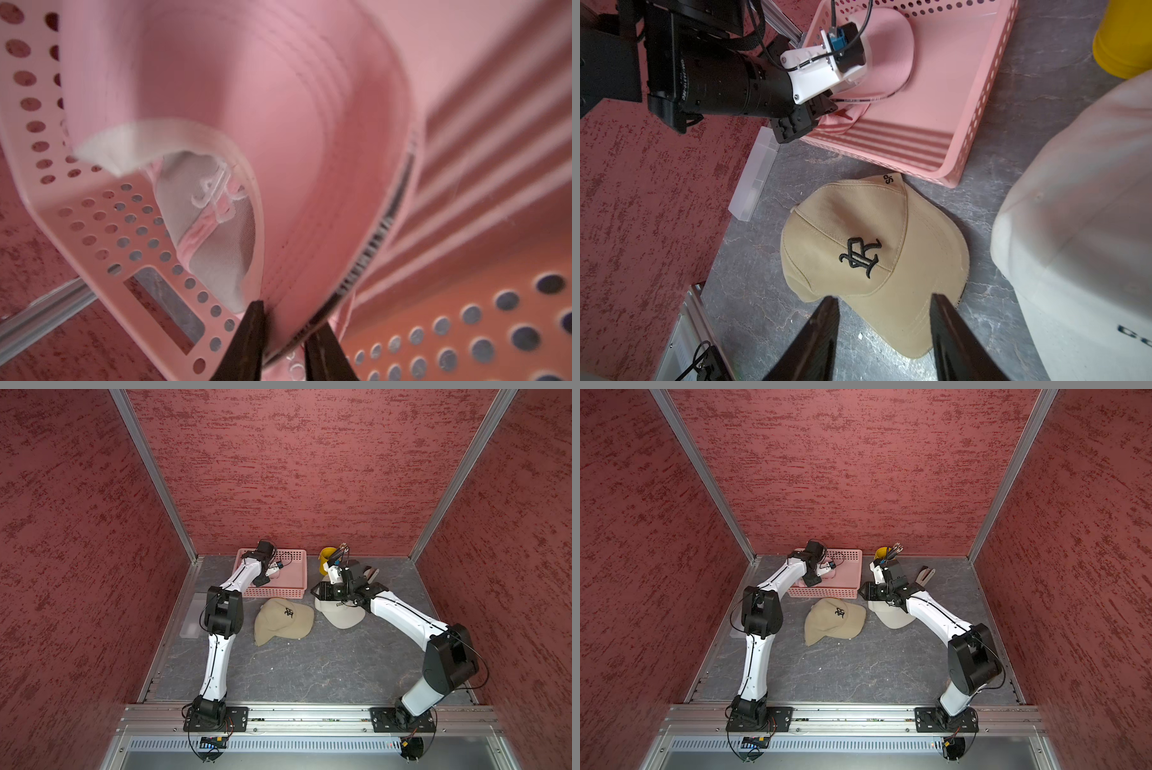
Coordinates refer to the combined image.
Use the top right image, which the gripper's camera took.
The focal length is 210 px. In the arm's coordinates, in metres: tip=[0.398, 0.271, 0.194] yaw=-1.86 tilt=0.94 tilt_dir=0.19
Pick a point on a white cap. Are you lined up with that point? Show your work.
White cap: pixel (1092, 197)
Spot straight below the gripper: (961, 286)
Error right in the picture ≈ 0.094 m
Error up in the picture ≈ 0.052 m
Picture right, in the arm's axes = (cos(yaw), sin(yaw)) = (cos(-1.86), sin(-1.86)) = (-0.285, -0.958)
Picture up, in the arm's axes = (-sin(yaw), cos(yaw)) = (0.958, -0.285)
Move = error right × picture right + error up × picture up = 0.094 × (-0.285, -0.958) + 0.052 × (0.958, -0.285) = (0.023, -0.105) m
Target = tip + move = (0.398, 0.271) + (0.023, -0.105) = (0.421, 0.166) m
Distance to move = √(0.023² + (-0.105)²) = 0.107 m
Lined up (within 0.02 m)? 0.107 ≥ 0.02, so no
